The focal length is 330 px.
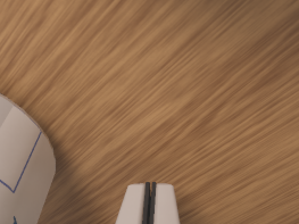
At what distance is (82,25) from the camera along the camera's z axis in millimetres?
93

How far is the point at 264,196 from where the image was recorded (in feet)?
0.467

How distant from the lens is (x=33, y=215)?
109 mm

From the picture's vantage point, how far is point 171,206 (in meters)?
0.115

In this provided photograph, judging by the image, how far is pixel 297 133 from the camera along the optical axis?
0.116 metres

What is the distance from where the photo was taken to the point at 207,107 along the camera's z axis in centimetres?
11.0

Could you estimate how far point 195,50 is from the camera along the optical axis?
3.77 inches

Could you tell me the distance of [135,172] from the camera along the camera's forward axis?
13.6 centimetres

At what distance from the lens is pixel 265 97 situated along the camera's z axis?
0.106 metres
